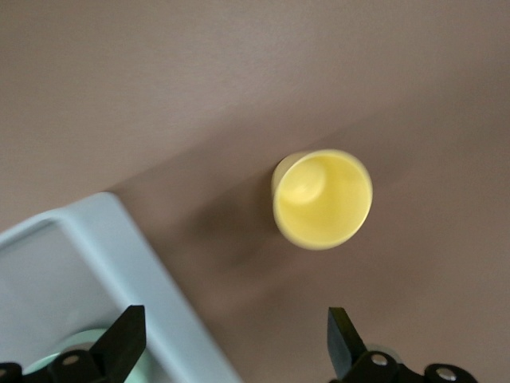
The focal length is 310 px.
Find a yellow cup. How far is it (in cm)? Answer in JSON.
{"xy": [321, 187], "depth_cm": 31.9}
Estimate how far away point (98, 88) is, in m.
0.28
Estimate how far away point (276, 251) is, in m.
0.34
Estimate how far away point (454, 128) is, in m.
0.32
